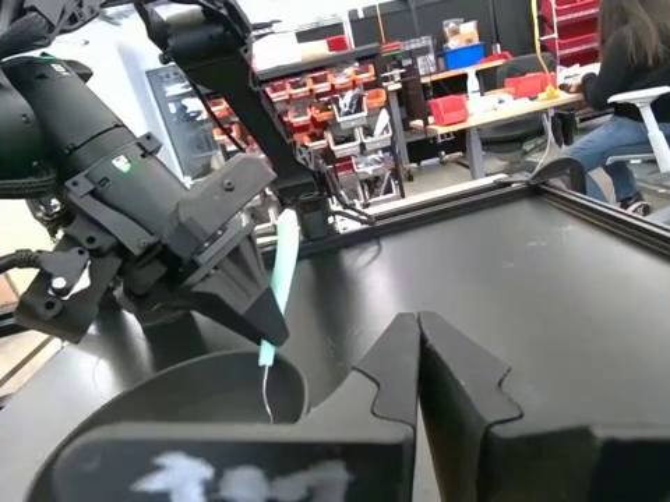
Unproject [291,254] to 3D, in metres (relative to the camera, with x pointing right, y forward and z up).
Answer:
(-0.030, 0.315, -0.002)

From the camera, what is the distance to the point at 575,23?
10.695 feet

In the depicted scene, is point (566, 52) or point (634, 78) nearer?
point (634, 78)

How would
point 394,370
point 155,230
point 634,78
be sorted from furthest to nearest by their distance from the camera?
point 634,78, point 155,230, point 394,370

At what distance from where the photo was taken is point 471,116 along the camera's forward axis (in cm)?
215.5

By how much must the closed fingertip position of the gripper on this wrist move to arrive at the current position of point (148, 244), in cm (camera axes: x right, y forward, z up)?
(-11.8, 14.1, 2.2)

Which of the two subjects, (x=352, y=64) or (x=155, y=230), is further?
(x=352, y=64)

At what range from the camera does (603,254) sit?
472 millimetres

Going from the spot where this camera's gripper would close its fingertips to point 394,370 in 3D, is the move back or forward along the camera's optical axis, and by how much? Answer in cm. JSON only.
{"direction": "back", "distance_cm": 3.5}

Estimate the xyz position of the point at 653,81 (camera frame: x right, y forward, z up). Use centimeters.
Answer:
(121.3, 162.1, 64.6)

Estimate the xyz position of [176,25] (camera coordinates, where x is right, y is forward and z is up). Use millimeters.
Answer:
(-140, 414, 201)

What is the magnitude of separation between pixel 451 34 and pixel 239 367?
3.70 meters

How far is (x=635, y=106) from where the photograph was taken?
5.410ft

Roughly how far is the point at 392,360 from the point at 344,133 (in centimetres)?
203.1

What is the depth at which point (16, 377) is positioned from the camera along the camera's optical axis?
255.9cm

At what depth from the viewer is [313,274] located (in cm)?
62.9

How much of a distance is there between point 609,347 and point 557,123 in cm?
278.7

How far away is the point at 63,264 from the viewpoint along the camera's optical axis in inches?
8.80

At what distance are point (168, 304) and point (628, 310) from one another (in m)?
0.37

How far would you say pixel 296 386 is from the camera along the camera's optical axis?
0.880 ft

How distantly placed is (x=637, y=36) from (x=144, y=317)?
1886 mm

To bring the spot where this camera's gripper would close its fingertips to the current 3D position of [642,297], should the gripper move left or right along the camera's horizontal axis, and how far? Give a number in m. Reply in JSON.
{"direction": "right", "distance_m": 0.257}

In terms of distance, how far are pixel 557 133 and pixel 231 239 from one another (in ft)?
9.76

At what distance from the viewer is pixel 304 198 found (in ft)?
2.21

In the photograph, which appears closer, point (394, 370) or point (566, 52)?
point (394, 370)

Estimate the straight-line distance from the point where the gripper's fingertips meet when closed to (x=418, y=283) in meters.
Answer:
0.42

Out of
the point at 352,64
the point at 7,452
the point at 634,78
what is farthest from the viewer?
the point at 352,64
